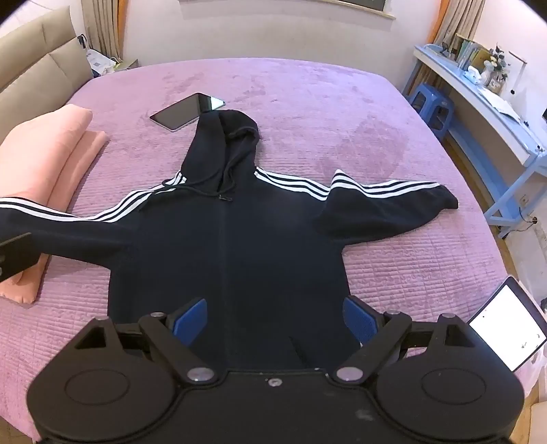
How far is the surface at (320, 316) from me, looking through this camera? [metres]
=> ~0.486 m
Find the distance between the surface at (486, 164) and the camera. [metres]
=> ~1.517 m
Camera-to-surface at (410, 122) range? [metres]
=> ~0.951 m
